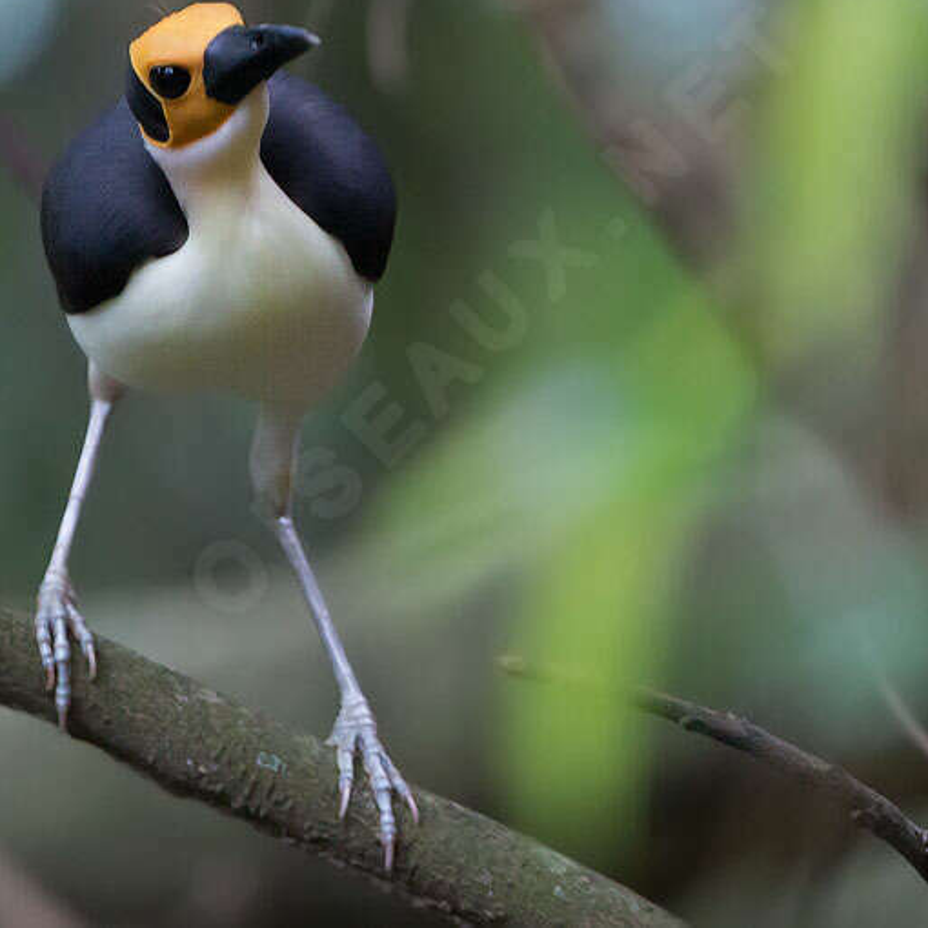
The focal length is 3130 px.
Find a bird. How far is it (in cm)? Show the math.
Location: (219, 295)
Edges: (197, 4), (384, 861)
Size in the image = sqrt((384 - 197)^2 + (861 - 4)^2) = 877 px
Real size: about 29.0 cm
Depth = focal length * real size / size in the image = 3130 * 29.0 / 877 = 103.5 cm
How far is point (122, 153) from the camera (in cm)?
104.4
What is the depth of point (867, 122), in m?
0.71
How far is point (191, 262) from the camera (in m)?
1.02
